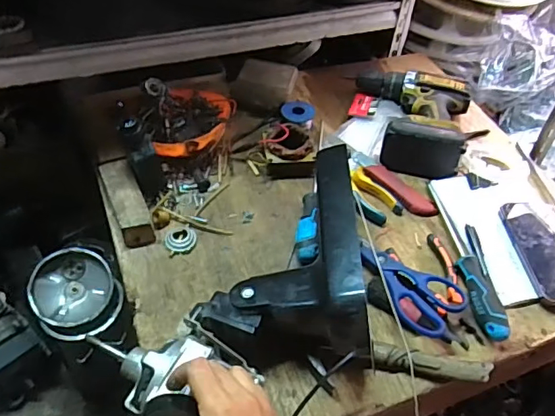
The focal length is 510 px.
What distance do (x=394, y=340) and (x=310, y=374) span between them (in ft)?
0.353

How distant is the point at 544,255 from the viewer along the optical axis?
653mm

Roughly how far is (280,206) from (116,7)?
1.446 ft

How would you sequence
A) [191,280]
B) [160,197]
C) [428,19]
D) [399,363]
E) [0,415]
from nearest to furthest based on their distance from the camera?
[399,363] → [191,280] → [160,197] → [0,415] → [428,19]

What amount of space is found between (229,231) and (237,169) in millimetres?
113

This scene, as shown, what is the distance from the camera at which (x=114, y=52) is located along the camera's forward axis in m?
0.808

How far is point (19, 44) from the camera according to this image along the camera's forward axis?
757 mm

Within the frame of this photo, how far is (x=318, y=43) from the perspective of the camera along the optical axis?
100.0 cm

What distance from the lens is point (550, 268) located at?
2.104ft

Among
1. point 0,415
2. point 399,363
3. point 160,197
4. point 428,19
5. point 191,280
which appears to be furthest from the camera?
point 428,19

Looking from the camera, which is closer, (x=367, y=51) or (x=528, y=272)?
(x=528, y=272)

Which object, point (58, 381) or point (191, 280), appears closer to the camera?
point (191, 280)

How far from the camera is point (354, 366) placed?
561 mm

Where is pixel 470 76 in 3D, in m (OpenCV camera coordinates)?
(0.396, -0.270, 1.037)

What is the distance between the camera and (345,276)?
0.488 metres

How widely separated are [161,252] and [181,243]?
0.027 meters

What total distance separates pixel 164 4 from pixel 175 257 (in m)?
0.449

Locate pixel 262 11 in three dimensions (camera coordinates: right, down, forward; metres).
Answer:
(-0.025, -0.331, 0.863)

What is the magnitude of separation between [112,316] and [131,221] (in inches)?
6.38

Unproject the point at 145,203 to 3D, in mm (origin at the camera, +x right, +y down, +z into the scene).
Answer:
(-169, -6, 665)

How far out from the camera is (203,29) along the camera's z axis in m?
0.847

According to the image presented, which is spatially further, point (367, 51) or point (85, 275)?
point (367, 51)

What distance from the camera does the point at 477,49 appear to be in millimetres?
1020
